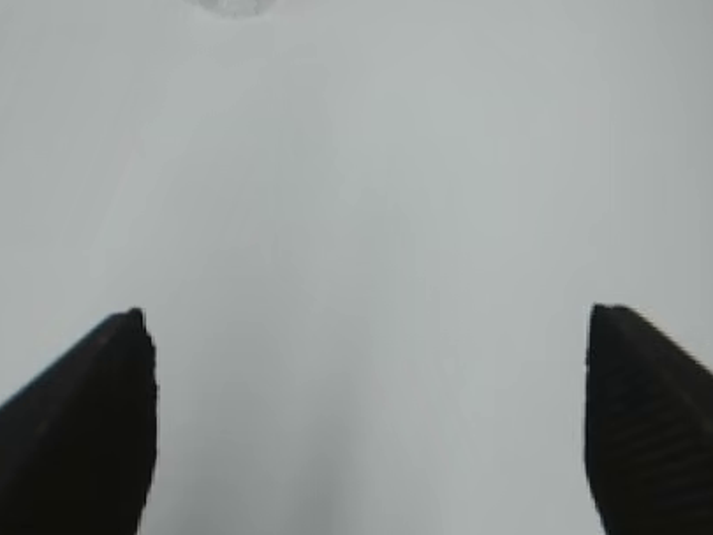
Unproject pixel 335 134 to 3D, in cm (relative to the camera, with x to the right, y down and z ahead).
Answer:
(-1.0, -6.3, 40.7)

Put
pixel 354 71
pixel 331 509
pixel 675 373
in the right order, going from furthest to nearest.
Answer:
pixel 354 71 → pixel 331 509 → pixel 675 373

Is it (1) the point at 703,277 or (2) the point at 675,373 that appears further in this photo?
(1) the point at 703,277

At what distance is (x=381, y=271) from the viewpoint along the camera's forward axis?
0.369 meters

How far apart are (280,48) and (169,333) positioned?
167 millimetres

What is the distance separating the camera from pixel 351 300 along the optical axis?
1.182 ft

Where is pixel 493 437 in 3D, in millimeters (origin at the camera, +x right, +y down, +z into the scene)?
(52, 64, 335)

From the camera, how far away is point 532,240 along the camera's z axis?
15.20 inches

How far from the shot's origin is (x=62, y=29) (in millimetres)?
437

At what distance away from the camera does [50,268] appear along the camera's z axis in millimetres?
365

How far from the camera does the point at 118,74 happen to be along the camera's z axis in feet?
1.385

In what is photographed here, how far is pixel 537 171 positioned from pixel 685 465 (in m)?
0.331

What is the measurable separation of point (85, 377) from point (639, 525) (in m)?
0.065

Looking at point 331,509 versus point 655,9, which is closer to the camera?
point 331,509

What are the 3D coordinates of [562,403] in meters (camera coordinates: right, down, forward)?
(0.081, 0.053, 0.346)

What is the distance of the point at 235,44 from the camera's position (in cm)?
43.4

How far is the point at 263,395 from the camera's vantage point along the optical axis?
33.4 cm

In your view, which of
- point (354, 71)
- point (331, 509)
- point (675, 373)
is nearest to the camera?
point (675, 373)

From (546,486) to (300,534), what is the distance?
92 millimetres

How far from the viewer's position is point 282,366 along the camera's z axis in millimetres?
341

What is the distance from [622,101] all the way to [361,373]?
209 millimetres

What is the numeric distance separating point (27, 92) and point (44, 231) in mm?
83
